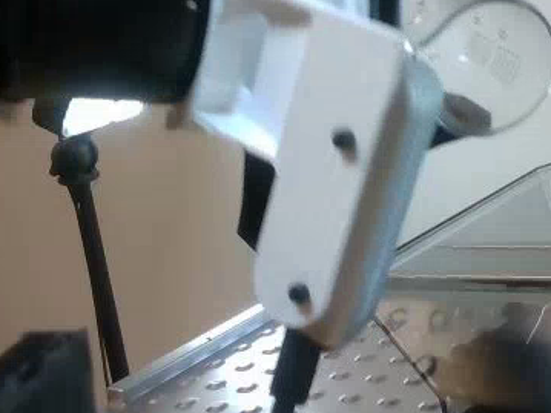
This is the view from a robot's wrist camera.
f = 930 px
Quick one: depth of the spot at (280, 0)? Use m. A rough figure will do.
0.25
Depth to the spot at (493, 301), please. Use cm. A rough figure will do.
27
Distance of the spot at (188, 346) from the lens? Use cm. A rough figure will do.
44
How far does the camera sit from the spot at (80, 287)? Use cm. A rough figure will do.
175
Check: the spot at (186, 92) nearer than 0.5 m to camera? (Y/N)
Y
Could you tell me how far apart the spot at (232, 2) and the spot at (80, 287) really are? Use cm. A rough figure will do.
154
